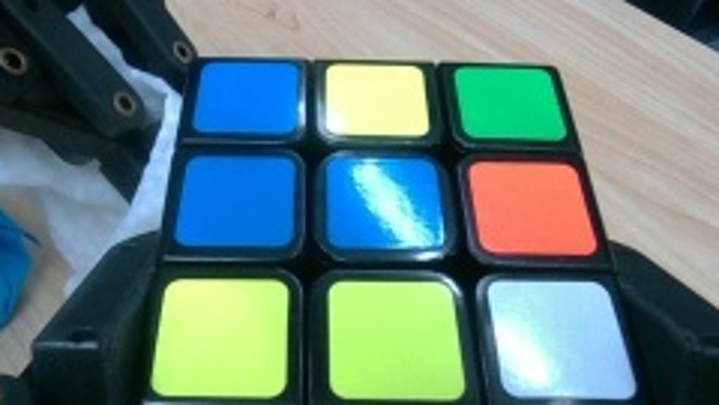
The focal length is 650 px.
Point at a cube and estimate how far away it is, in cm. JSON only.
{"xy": [387, 250], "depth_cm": 7.2}
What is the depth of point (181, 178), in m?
0.077
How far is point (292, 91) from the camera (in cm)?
8.4
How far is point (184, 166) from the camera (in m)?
0.078
